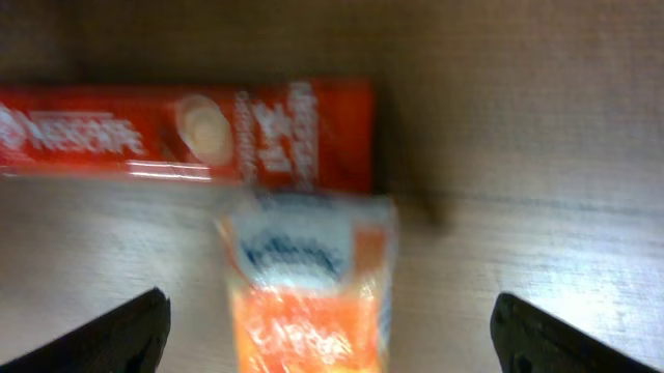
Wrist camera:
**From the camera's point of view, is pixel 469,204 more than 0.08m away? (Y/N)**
Y.

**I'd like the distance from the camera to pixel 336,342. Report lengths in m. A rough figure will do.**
Estimated at 0.11m.

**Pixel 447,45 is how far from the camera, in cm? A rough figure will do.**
It's 10cm away.

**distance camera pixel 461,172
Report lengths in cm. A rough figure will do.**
11cm from the camera.

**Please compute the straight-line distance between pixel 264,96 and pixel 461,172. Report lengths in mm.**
The distance is about 68mm.

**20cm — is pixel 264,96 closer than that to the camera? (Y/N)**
Y.

